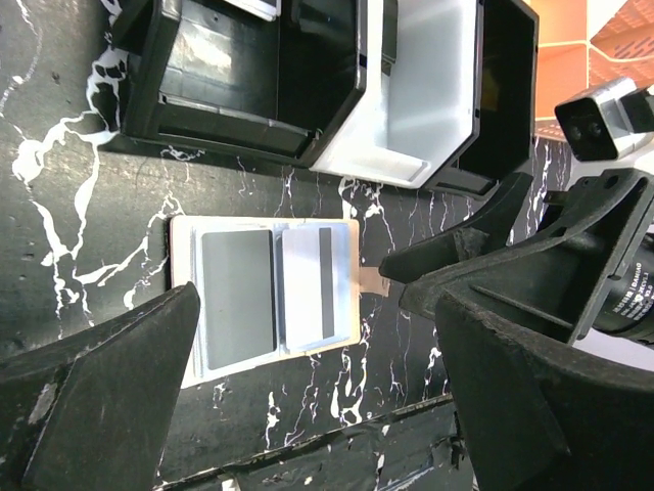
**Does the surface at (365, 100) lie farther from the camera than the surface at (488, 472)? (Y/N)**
Y.

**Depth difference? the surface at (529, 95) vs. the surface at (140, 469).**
About 28.6 cm.

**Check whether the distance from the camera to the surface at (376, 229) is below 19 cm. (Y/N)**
N.

